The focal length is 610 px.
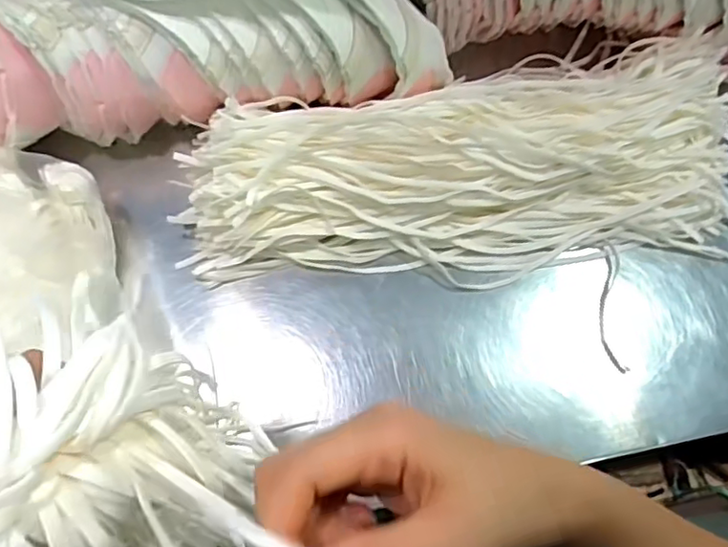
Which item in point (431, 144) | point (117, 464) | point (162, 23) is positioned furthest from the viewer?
point (431, 144)

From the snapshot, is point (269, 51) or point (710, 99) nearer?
point (269, 51)

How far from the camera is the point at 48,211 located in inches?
19.02

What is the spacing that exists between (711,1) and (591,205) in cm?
19.8

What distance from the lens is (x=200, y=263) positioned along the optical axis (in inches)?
21.65

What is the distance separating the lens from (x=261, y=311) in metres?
0.550

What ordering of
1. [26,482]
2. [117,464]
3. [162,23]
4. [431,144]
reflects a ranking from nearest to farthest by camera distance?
[26,482], [117,464], [162,23], [431,144]

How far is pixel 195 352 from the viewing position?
21.17 inches

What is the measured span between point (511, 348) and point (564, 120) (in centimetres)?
19.8

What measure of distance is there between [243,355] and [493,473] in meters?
0.349

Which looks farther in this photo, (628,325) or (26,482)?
(628,325)

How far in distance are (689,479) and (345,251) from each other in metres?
0.455

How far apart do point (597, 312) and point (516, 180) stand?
0.137 metres

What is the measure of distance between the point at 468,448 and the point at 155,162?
1.578ft

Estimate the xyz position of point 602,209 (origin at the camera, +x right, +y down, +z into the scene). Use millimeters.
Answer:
(216, -57, 567)

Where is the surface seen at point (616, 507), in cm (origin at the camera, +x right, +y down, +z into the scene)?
(10.5, 9.7, 25.5)

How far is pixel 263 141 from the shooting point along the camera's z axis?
0.519 metres

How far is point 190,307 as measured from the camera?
0.545m

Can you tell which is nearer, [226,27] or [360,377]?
[226,27]

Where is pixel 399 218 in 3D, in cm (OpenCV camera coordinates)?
(3.1, -4.8, 54.5)

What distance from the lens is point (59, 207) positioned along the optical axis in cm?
49.8

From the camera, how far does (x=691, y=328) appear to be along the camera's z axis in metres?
0.544

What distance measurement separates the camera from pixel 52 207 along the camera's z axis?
19.33 inches
